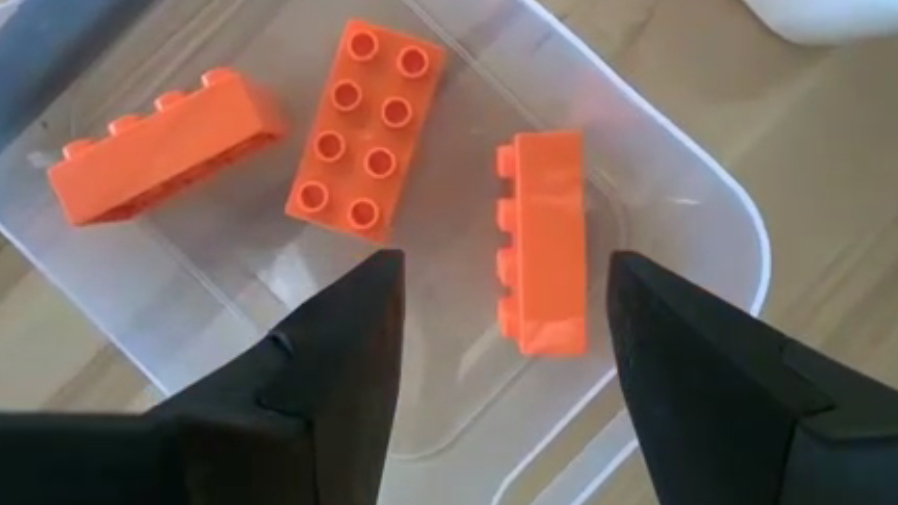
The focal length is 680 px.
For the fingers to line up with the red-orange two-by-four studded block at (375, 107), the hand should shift 3cm to the left.
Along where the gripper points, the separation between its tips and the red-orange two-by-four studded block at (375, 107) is 10cm.
